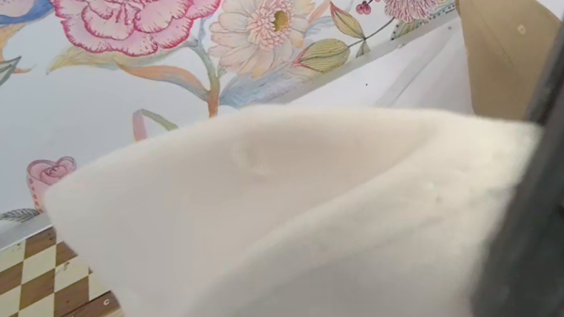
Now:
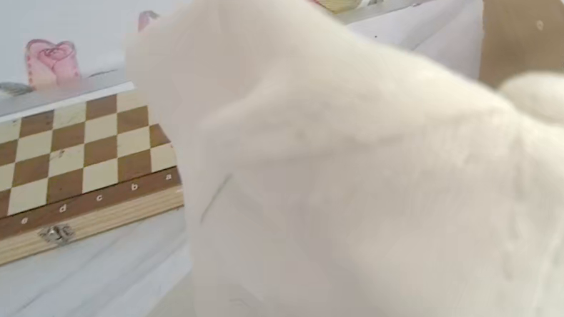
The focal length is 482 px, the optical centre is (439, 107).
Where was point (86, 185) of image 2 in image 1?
[93, 292]
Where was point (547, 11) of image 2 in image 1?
[527, 15]
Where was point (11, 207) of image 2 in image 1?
out of view
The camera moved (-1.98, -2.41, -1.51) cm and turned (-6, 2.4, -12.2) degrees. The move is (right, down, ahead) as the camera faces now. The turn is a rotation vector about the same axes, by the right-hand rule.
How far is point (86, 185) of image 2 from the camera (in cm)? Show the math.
In image 1: (93, 292)
Lens distortion: small, but non-square pixels can throw off triangulation
Estimated depth ≈ 38.6 cm
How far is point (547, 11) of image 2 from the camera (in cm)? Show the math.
In image 1: (527, 15)
Lens distortion: small, but non-square pixels can throw off triangulation
Estimated depth ≈ 45.7 cm
